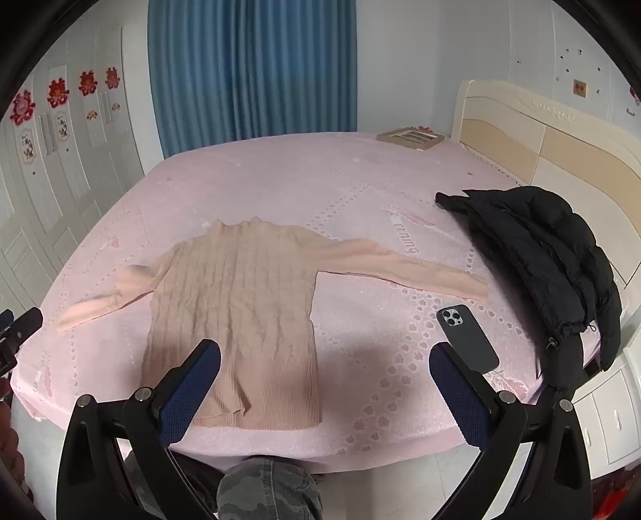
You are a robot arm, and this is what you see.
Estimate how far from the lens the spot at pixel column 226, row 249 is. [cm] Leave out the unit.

54.9

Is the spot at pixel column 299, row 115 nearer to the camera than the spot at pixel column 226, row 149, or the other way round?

spot at pixel column 226, row 149

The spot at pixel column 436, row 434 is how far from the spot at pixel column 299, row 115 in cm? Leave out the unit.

228.4

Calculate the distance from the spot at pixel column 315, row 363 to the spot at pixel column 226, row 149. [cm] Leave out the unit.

140.1

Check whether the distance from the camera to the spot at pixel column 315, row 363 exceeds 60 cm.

no

